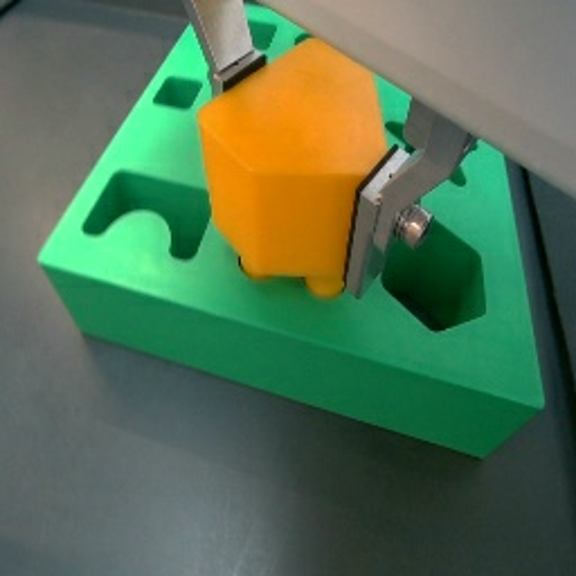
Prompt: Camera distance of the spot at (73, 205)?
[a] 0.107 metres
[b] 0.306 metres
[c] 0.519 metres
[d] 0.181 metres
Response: d

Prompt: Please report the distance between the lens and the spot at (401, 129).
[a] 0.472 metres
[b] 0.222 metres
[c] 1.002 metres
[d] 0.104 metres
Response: b

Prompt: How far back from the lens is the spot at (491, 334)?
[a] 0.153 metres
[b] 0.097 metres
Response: a

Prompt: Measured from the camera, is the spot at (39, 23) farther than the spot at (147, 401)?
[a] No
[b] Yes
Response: b

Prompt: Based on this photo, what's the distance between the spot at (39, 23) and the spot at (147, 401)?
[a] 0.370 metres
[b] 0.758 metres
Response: a

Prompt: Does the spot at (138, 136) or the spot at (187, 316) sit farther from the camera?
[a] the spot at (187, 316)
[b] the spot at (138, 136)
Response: b

